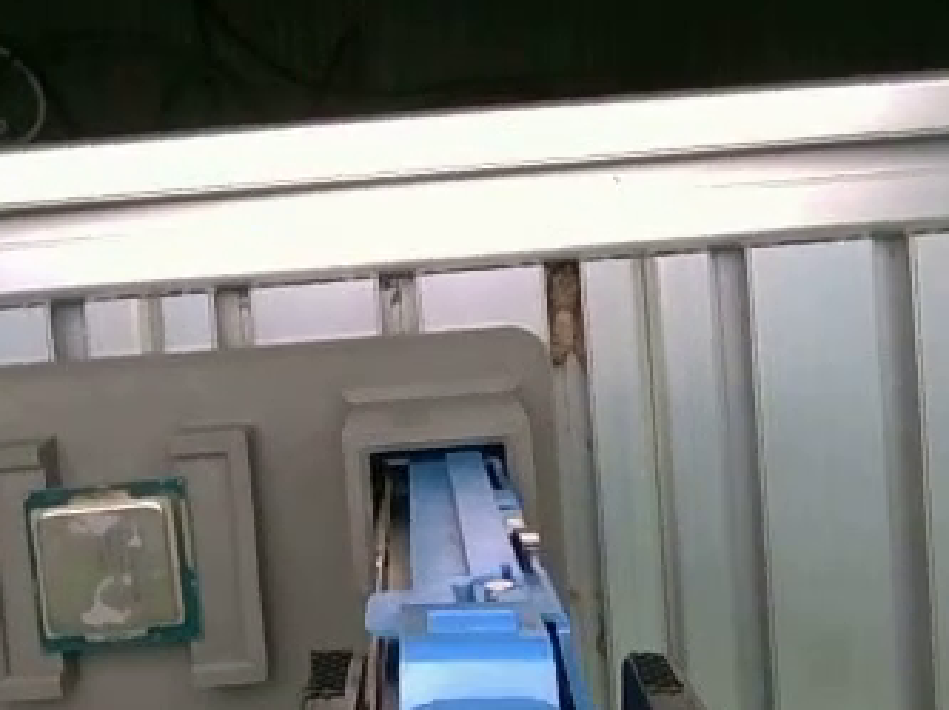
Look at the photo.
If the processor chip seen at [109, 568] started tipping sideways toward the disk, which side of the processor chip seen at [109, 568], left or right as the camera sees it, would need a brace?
right
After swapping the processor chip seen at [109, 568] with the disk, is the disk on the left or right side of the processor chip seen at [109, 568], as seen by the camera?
left
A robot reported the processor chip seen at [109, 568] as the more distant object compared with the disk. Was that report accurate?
yes
